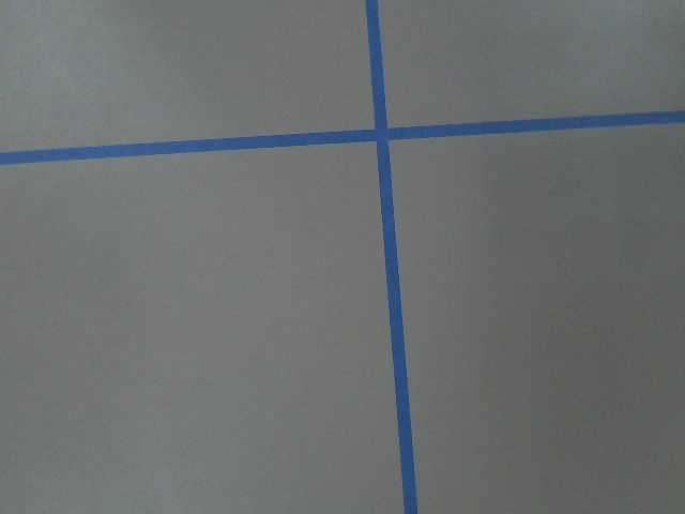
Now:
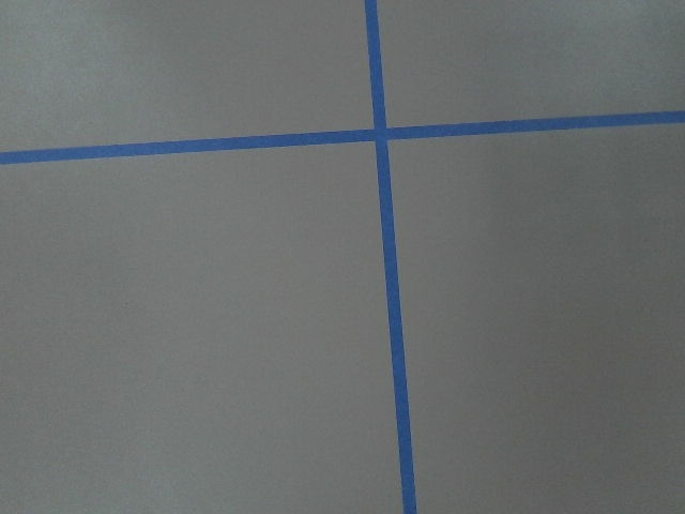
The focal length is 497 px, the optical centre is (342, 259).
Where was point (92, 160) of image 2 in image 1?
[93, 160]
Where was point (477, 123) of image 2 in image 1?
[478, 123]
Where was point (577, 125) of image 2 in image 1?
[578, 125]
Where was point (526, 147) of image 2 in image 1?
[527, 147]
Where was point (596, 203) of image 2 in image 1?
[597, 204]
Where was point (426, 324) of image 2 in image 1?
[427, 324]
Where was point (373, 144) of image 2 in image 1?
[374, 144]
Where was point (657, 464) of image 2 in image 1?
[659, 464]
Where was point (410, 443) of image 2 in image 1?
[411, 444]
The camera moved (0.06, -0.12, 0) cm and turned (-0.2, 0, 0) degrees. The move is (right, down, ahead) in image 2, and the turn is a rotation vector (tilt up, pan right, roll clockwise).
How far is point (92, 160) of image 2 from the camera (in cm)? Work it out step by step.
Match in image 1: (93, 160)
Lens distortion: small
Without the rotation = (93, 160) rotated by (0.2, 0, 0) degrees = (93, 158)
Disparity in y = 158 - 160 = -2 px, too small to triangulate
Estimated depth ≈ 39.6 cm
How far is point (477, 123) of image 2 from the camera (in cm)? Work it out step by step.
Match in image 1: (478, 123)
Lens distortion: small
Without the rotation = (478, 123) rotated by (0.2, 0, 0) degrees = (478, 121)
Disparity in y = 121 - 123 = -2 px, too small to triangulate
Estimated depth ≈ 40.3 cm
